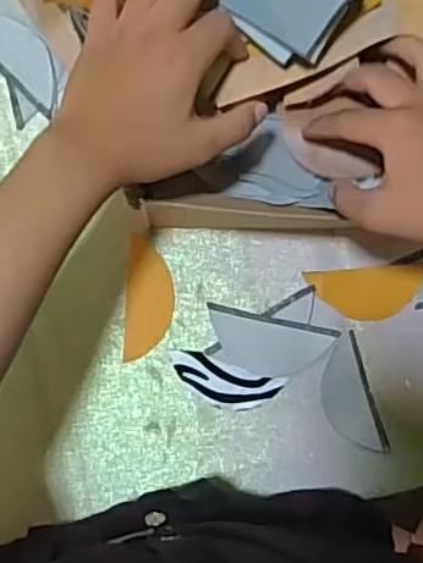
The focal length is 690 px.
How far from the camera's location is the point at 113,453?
55.8 centimetres

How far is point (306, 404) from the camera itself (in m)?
0.58

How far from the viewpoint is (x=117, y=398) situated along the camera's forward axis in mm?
566

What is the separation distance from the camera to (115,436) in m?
0.56

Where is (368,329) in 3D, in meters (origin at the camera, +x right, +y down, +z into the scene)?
(0.136, 0.042, 0.594)

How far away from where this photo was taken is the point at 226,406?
1.871 feet

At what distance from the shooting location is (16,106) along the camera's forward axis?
0.59m

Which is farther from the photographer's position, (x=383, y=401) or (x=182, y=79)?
(x=383, y=401)

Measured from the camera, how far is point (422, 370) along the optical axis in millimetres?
588

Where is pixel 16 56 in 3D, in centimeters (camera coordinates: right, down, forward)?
(-15.4, -17.5, 58.3)

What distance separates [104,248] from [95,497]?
0.675ft

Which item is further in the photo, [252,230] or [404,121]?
[252,230]

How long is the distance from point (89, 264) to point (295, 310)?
0.576 ft

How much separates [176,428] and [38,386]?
11.9cm

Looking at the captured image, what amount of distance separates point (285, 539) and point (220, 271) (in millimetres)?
292

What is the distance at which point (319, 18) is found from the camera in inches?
15.86

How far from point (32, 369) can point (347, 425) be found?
10.61 inches

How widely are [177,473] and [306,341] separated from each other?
155 mm

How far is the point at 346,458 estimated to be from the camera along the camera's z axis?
574 millimetres

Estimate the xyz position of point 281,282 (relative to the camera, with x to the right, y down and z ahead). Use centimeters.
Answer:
(6.0, 0.3, 58.7)
